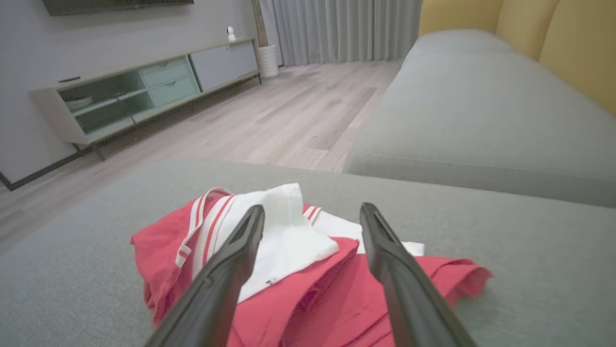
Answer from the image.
Q1. Can you tell me which is farther away, the spot at column 164, row 49 or the spot at column 99, row 78?
A1. Ranking the spot at column 164, row 49 and the spot at column 99, row 78 by depth, the farther comes out as the spot at column 164, row 49.

Q2. which of the spot at column 193, row 25 and the spot at column 287, row 111 does the camera see from farther away
A2. When the spot at column 193, row 25 and the spot at column 287, row 111 are compared by camera distance, the farther is the spot at column 193, row 25.

Q3. distance camera the spot at column 271, row 71
Answer in m.
A3. The camera is separated from the spot at column 271, row 71 by 3.13 meters.

Q4. How far back from the lens is the spot at column 196, row 135 (m)?
A4. Seen from the camera, the spot at column 196, row 135 lies at a depth of 1.76 meters.

Q5. I'm checking: the spot at column 518, row 70 further than 0.46 meters from the camera? Write 1 for yes and 0 for no.
A5. 1

